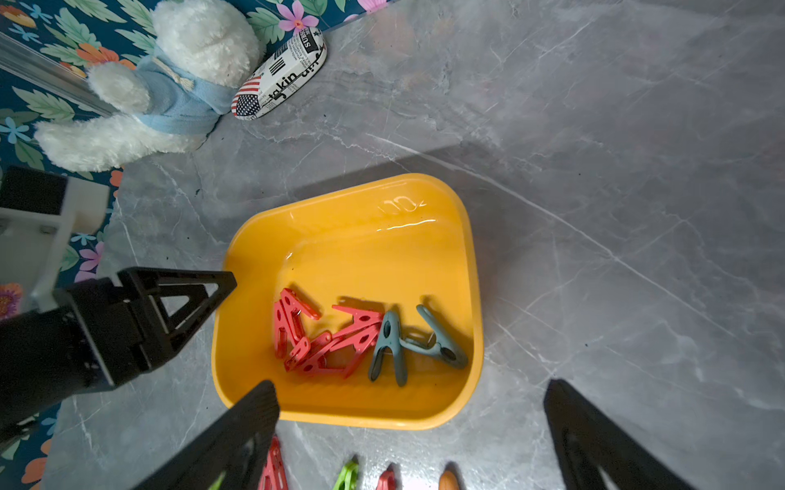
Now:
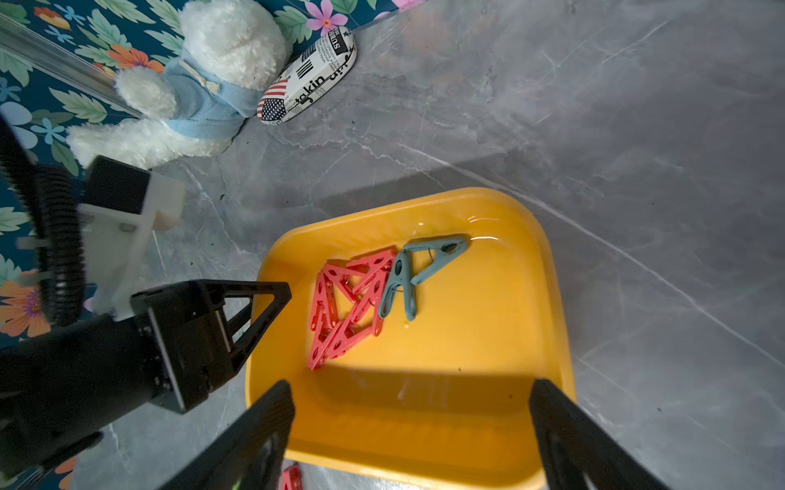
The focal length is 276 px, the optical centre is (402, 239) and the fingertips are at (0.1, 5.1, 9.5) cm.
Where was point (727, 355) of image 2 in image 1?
[636, 294]
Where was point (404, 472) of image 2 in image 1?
[355, 417]
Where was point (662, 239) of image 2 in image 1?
[587, 204]
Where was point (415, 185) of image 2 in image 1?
[381, 171]
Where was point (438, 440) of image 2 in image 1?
[385, 395]
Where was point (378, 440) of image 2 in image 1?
[338, 396]
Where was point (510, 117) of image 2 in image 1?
[464, 107]
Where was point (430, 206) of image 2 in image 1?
[378, 190]
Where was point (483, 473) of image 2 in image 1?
[419, 413]
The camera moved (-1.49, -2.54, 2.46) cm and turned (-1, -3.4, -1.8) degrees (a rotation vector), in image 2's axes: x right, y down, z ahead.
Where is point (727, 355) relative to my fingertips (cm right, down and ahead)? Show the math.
In image 1: (636, 294)
Lens distortion: small
Corrected for the turn = (636, 294) rotated by (1, 3.4, 1.8) degrees = (663, 300)
Shift in x = 663 - 727 = -64 px
Pixels from centre = 663 - 402 = 261 px
Depth = (focal length × move right - pixels from centre × move ahead) / shift = (276 × (-1.49) - 261 × 2.46) / (-64) = (-411.24 - 642.06) / (-64) = -1053.3 / (-64) = 16.5 cm
Right of the camera ≈ 19.5 cm
Down from the camera ≈ 6.6 cm
Offset = (right, down, depth) - fingertips = (19.5, 6.6, 16.5) - (0.1, 5.1, 9.5) = (19.4, 1.5, 7.0) cm
Between the fingers? no
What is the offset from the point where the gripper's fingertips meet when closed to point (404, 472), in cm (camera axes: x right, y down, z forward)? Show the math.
In image 1: (355, 417)
Lens distortion: small
Corrected for the turn = (355, 417) rotated by (1, 3.4, 1.8) degrees = (367, 407)
Shift in y = 407 - 472 = -65 px
Pixels from centre = 407 - 239 = 168 px
Depth = (focal length × move down - pixels from centre × move ahead) / shift = (276 × (-2.54) - 168 × 2.46) / (-65) = (-701.04 - 413.28) / (-65) = -1114.32 / (-65) = 17.1 cm
Right of the camera ≈ 0.1 cm
Down from the camera ≈ 13.6 cm
Offset = (right, down, depth) - fingertips = (0.1, 13.6, 17.1) - (0.1, 5.1, 9.5) = (0.0, 8.5, 7.6) cm
Between the fingers? no
